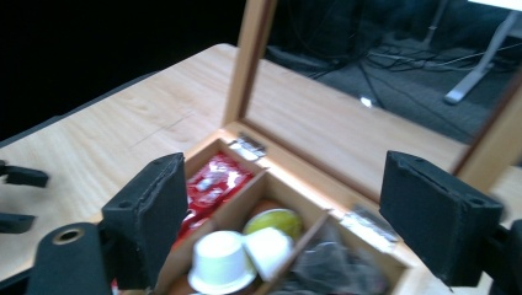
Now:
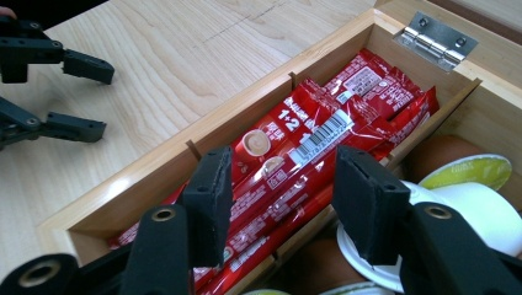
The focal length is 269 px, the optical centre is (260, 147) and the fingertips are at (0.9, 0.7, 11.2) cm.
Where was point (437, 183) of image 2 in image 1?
[251, 230]
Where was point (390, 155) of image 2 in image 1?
[213, 216]
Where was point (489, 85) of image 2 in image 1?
[273, 170]
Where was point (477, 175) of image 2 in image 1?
[274, 222]
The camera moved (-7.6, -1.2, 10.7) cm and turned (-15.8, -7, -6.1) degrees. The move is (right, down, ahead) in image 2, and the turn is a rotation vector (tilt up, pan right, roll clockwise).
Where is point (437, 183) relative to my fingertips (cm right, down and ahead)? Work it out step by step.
In image 1: (251, 230)
Lens distortion: small
With the camera's turn undone = (251, 230) rotated by (15.8, 7, 6.1) degrees = (279, 154)
Disparity in x = 279 - 437 = -158 px
Pixels from centre = 279 - 260 = 19 px
Depth = (focal length * move right - pixels from centre * move ahead) / disparity = (269 * (-7.6) - 19 * 10.7) / (-158) = (-2044.4 - 203.3) / (-158) = -2247.7 / (-158) = 14.2 cm
Right of the camera ~ 9.5 cm
Down from the camera ~ 2.0 cm
From the fingertips = (right, down, depth) - fingertips = (9.5, 2.0, 14.2) - (0.9, 0.7, 11.2) = (8.6, 1.3, 3.0) cm
If I closed now, would that point be between the fingertips? no
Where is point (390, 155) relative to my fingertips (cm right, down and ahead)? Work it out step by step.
In image 1: (213, 216)
Lens distortion: small
With the camera's turn undone = (213, 216) rotated by (15.8, 7, 6.1) degrees = (244, 137)
Disparity in x = 244 - 390 = -146 px
Pixels from centre = 244 - 260 = -16 px
Depth = (focal length * move right - pixels from centre * move ahead) / disparity = (269 * (-7.6) - (-16) * 10.7) / (-146) = (-2044.4 - (-171.2)) / (-146) = -1873.2 / (-146) = 12.8 cm
Right of the camera = (x - centre x) * depth / focal length = (390 - 260) * 12.8 / 269 = 6.2 cm
Down from the camera = (y - centre y) * depth / focal length = (155 - 147) * 12.8 / 269 = 0.4 cm
From the fingertips = (right, down, depth) - fingertips = (6.2, 0.4, 12.8) - (0.9, 0.7, 11.2) = (5.3, -0.3, 1.6) cm
If I closed now, would that point be between the fingertips? no
